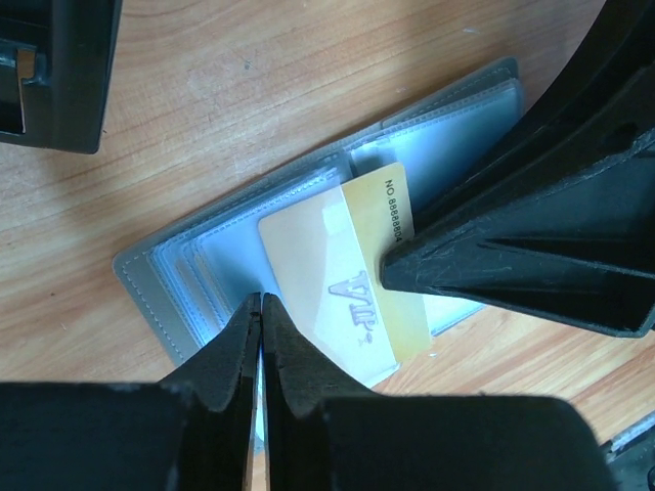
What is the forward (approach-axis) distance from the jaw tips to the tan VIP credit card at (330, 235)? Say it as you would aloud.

Two centimetres

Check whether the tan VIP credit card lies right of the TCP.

Yes

